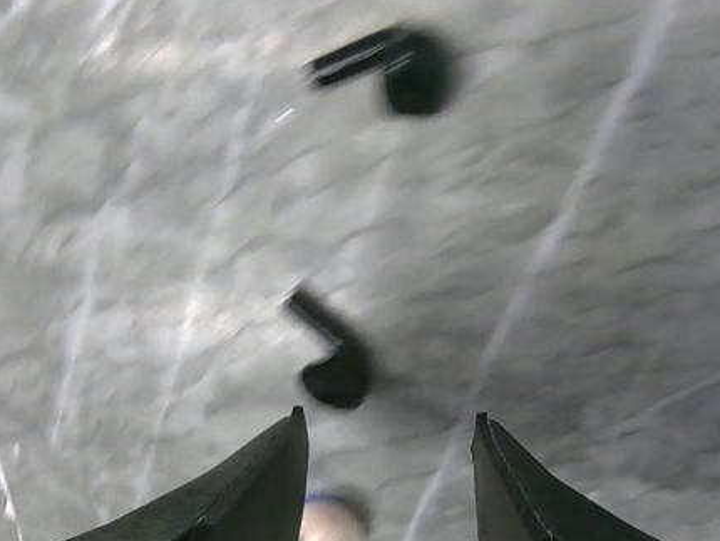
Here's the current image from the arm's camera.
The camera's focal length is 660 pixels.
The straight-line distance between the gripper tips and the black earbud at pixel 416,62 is 0.08 meters.
